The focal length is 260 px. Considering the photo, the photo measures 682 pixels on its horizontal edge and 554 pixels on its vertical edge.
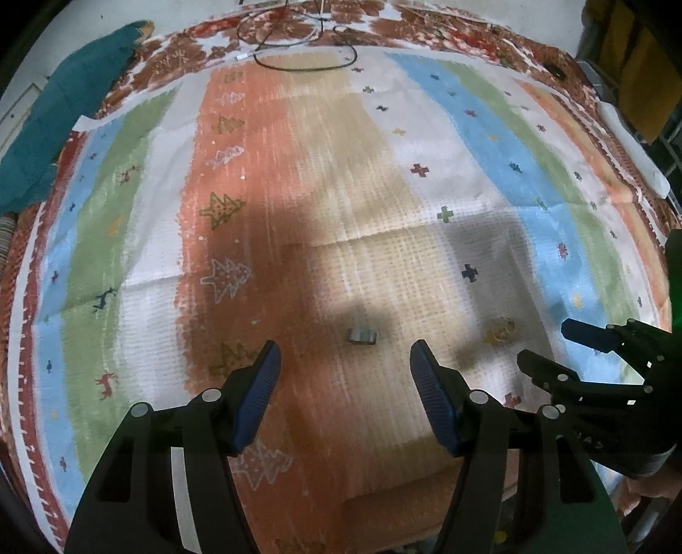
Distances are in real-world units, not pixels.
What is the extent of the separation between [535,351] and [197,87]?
559mm

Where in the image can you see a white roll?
(631,145)

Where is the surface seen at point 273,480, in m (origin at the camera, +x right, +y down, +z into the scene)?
(-0.047, 0.131, 0.131)

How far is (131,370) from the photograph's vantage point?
0.488ft

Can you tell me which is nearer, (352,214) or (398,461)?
(398,461)

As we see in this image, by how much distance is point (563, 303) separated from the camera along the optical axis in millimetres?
194

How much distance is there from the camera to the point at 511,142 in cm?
27.6

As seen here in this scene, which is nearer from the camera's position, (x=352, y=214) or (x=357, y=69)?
(x=352, y=214)

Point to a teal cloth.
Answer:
(64, 107)

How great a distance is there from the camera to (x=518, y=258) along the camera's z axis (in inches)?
8.09

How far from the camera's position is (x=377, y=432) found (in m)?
0.154

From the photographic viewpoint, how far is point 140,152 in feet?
0.767

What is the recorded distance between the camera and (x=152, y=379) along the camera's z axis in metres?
0.149

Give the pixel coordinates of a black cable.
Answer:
(307, 70)

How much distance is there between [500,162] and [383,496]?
0.355 m

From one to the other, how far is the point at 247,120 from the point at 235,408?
304 mm

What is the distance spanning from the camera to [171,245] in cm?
18.9

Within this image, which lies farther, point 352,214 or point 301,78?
point 301,78

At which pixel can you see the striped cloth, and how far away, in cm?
(384, 179), 22.8 cm

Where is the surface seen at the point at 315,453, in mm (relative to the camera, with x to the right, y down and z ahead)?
(-19, 112, 144)

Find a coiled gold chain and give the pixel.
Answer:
(500, 330)

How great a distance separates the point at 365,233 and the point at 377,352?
9.3cm
